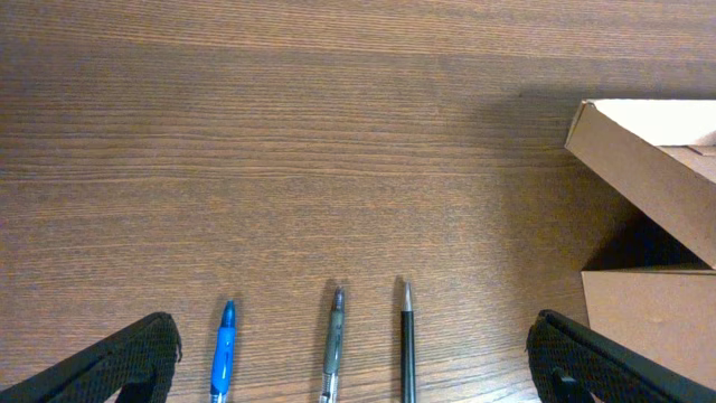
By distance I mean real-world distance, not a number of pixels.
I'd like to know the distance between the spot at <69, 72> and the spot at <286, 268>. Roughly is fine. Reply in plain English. About 0.21 m apart.
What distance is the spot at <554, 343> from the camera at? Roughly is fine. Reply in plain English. Depth: 0.08 m.
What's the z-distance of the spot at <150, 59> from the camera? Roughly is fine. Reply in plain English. Maybe 0.27 m.
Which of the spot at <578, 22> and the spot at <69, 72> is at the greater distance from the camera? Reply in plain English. Farther: the spot at <578, 22>
